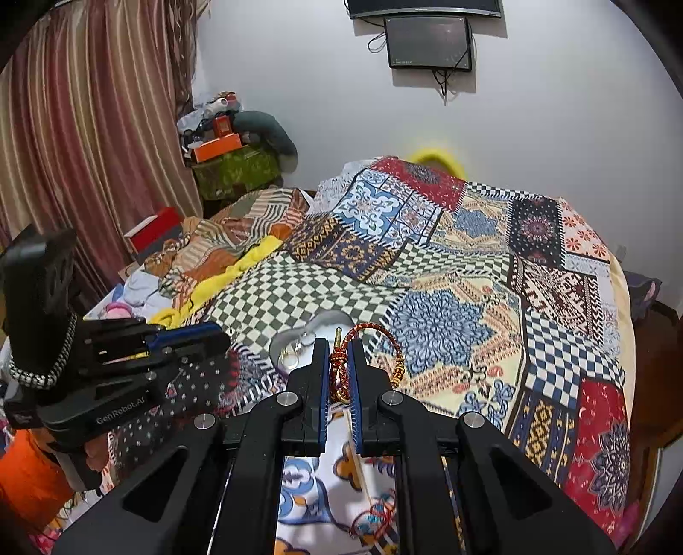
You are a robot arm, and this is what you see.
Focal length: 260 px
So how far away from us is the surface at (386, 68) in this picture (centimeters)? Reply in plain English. The range from the camera to the surface at (386, 68) is 97.1 cm.
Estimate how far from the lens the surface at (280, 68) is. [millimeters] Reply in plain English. The z-distance from the camera to the surface at (280, 68) is 1204 mm.
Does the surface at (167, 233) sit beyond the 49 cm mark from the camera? Yes.
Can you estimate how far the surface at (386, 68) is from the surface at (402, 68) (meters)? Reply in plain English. The distance separating the surface at (402, 68) and the surface at (386, 68) is roughly 0.098 m.
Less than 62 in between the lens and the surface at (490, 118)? Yes.
